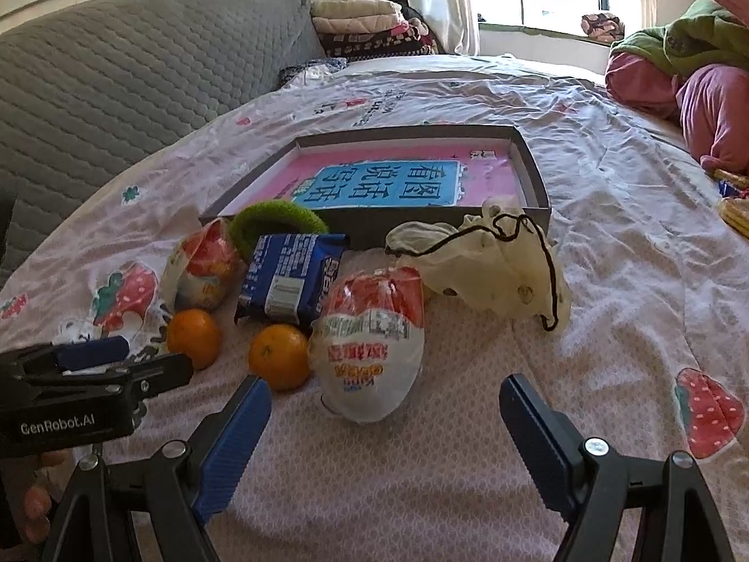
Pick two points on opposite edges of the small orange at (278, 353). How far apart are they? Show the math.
Physical span ≈ 3.7 cm
Opposite edges: (276, 324), (281, 391)
Span in pixels = √((281 − 276)² + (391 − 324)²) = 67 px
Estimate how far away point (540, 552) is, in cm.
9.3
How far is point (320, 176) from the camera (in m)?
0.38
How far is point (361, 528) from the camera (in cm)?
11.1
